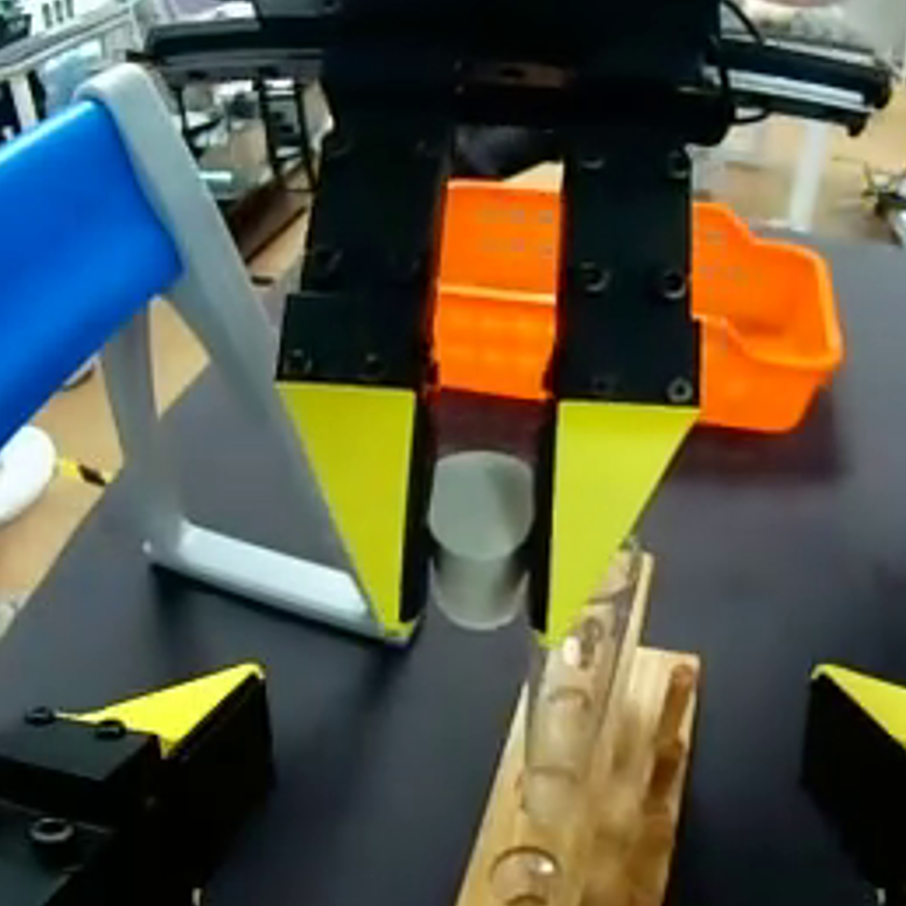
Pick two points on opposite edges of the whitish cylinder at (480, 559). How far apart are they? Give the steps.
True size ≈ 2.9 cm
Opposite edges: (480, 453), (480, 627)
Apparent size = 627 - 453 = 174 px
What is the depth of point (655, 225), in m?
0.115
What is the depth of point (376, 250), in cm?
11.0
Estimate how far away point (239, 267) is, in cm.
24.4
